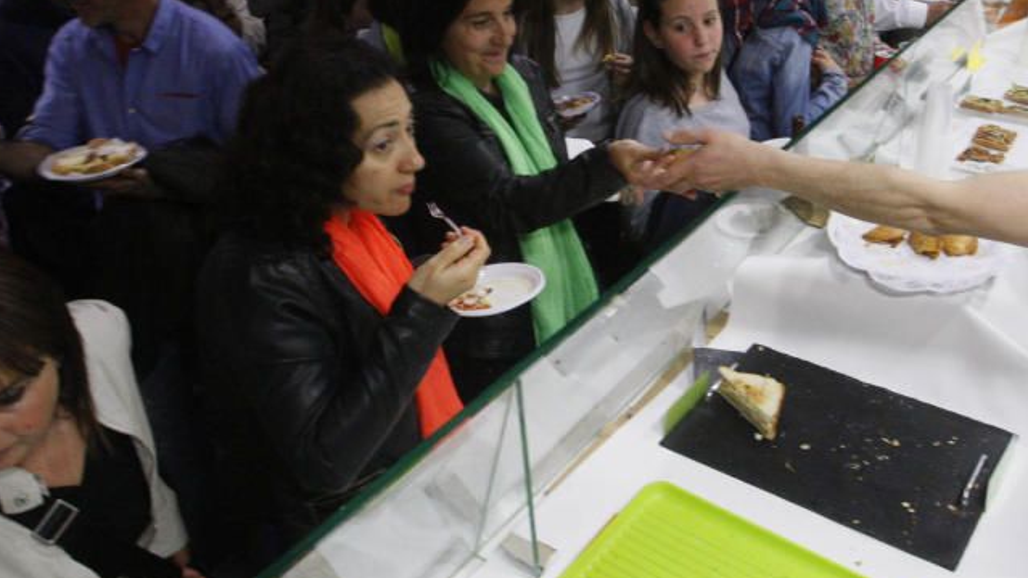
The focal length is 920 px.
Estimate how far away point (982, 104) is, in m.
3.592
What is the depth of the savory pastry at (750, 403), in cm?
196.1
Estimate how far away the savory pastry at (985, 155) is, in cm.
313.7
